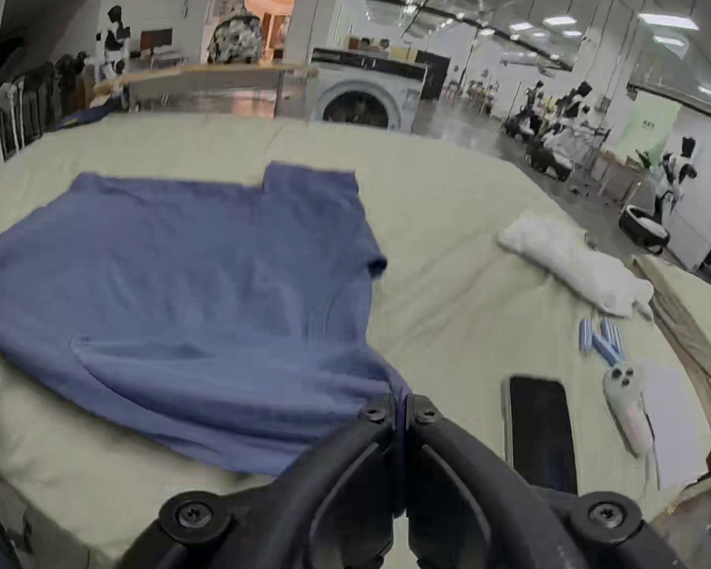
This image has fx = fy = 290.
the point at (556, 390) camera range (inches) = 10.4
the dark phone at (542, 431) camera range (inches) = 9.1
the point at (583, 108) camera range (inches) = 101.2
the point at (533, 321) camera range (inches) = 14.0
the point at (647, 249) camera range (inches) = 90.3
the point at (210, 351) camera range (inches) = 10.2
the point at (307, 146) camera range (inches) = 27.3
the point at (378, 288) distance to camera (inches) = 14.5
